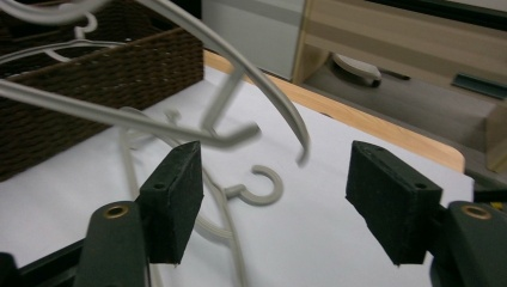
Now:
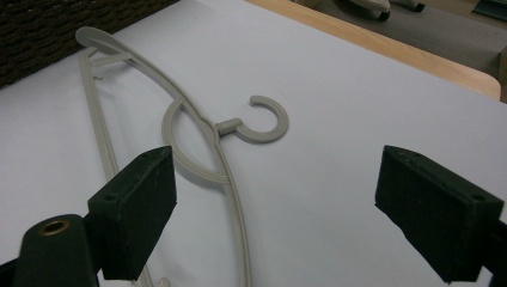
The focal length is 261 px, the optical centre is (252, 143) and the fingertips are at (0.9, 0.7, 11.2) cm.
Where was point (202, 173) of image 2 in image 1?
[212, 230]
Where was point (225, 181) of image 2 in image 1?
[230, 236]
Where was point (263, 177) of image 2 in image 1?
[261, 234]
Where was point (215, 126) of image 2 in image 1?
[224, 190]
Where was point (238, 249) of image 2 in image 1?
out of view
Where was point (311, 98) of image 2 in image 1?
[302, 168]
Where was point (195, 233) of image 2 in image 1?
[205, 280]
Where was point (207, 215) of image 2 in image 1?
[215, 265]
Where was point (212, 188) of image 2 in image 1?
[219, 242]
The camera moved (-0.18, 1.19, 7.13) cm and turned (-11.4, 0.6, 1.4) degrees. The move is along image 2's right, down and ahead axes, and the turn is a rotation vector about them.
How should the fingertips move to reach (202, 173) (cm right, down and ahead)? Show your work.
Match in image 1: (212, 230)
Lens distortion: small
With the camera's turn undone = (212, 230) rotated by (11.4, -0.6, -1.4) degrees = (212, 176)
Disparity in x = 212 - 202 = 10 px
Pixels from centre = 212 - 252 = -40 px
Depth = (focal length * move right - pixels from centre * move ahead) / disparity = (261 * (-0.18) - (-40) * 7.13) / 10 = (-46.98 - (-285.2)) / 10 = 238.22 / 10 = 23.8 cm
Right of the camera = (x - centre x) * depth / focal length = (202 - 252) * 23.8 / 261 = -4.6 cm
Down from the camera = (y - centre y) * depth / focal length = (173 - 143) * 23.8 / 261 = 2.7 cm
Offset = (right, down, depth) - fingertips = (-4.6, 2.7, 23.8) - (0.9, 0.7, 11.2) = (-5.5, 2.0, 12.6) cm
Between the fingers? no
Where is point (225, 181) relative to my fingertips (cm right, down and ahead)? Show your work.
Match in image 1: (230, 236)
Lens distortion: small
With the camera's turn undone = (230, 236) rotated by (11.4, -0.6, -1.4) degrees = (230, 181)
Disparity in x = 230 - 225 = 5 px, too small to triangulate
Depth by eye ~ 23.4 cm
Right of the camera = (x - centre x) * depth / focal length = (225 - 252) * 23.4 / 261 = -2.4 cm
Down from the camera = (y - centre y) * depth / focal length = (181 - 143) * 23.4 / 261 = 3.4 cm
Offset = (right, down, depth) - fingertips = (-2.4, 3.4, 23.4) - (0.9, 0.7, 11.2) = (-3.3, 2.7, 12.2) cm
Between the fingers? no
